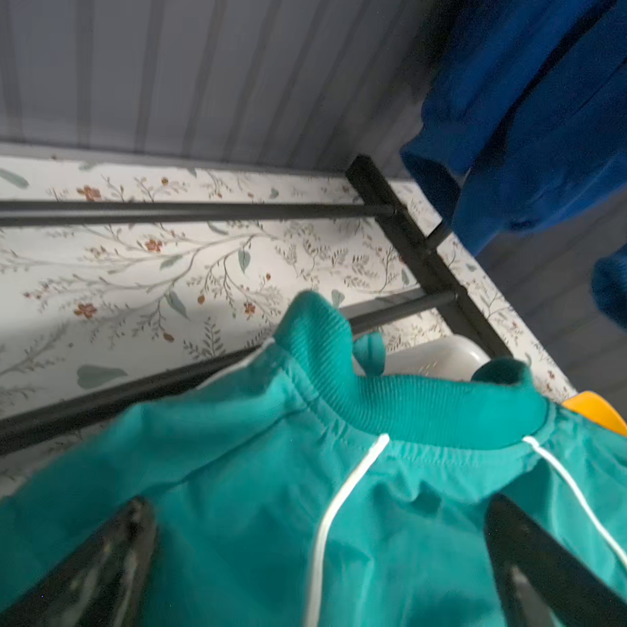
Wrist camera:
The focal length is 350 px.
Aligning the TCP with the teal jacket at (241, 455) requires a shift to the left.
Moving straight along its axis, the tool tip reaches the level of the teal jacket at (241, 455) after 0.028m.
